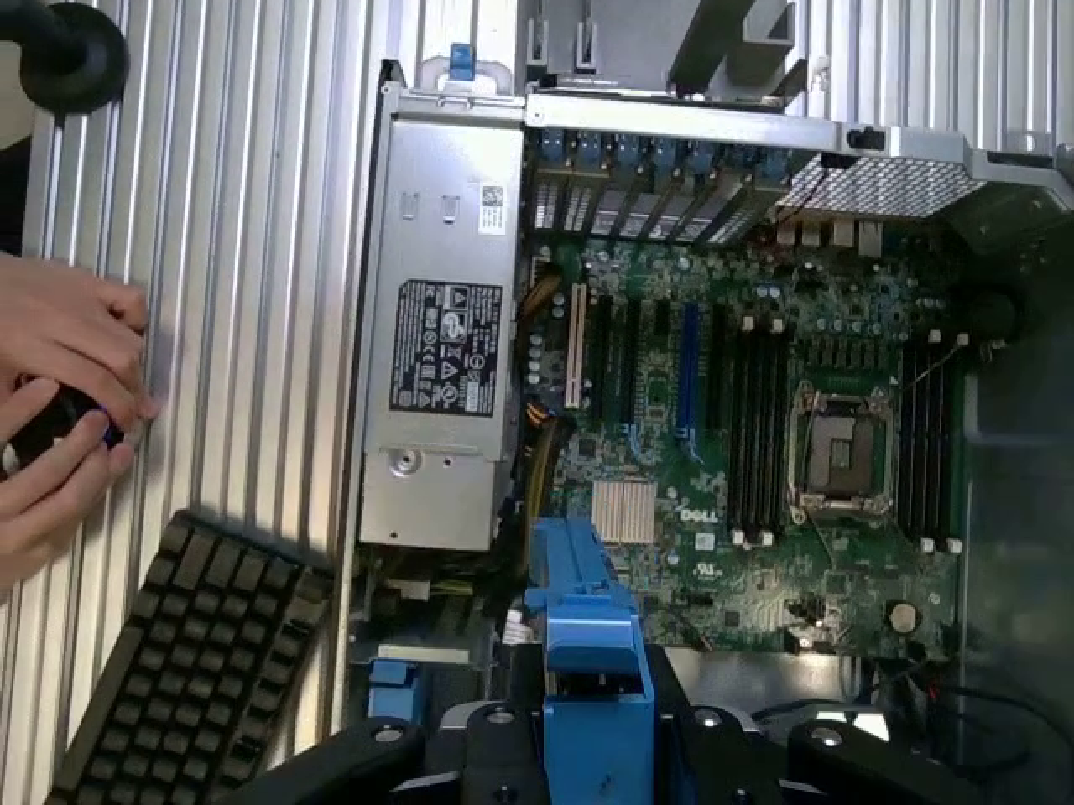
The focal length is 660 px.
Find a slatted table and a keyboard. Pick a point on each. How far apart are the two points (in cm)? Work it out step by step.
Slatted table: at (254, 252), depth: about 48.0 cm
Keyboard: at (193, 663), depth: about 43.6 cm
Difference in the image plane: about 28.5 cm
Depth difference = 48.0 - 43.6 = 4.4 cm
Total distance = sqrt(difference in the image plane^2 + depth difference^2) = sqrt(28.5^2 + 4.4^2) = 28.8 cm
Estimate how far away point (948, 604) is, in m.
0.47
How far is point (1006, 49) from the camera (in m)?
0.52
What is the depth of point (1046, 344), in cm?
41.2
